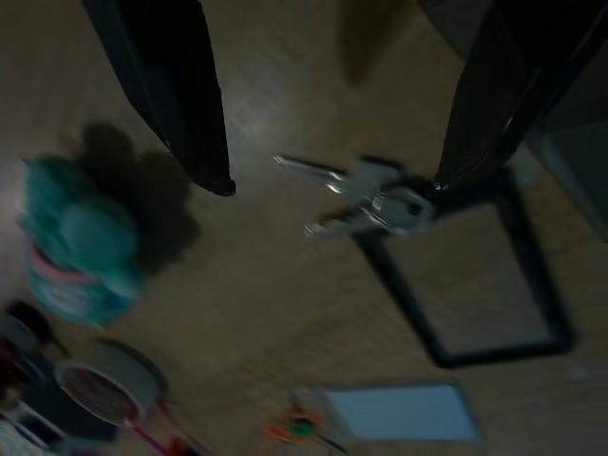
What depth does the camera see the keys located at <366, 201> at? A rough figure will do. 168 mm
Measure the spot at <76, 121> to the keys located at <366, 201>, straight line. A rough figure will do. 152 mm
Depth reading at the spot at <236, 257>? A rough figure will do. 213 mm
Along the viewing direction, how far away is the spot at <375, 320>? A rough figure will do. 208 mm
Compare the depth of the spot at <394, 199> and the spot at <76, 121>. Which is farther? The spot at <76, 121>
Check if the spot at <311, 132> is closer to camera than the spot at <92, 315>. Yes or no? Yes
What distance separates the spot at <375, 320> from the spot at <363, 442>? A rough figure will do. 127 mm
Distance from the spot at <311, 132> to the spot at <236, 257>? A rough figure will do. 88 mm
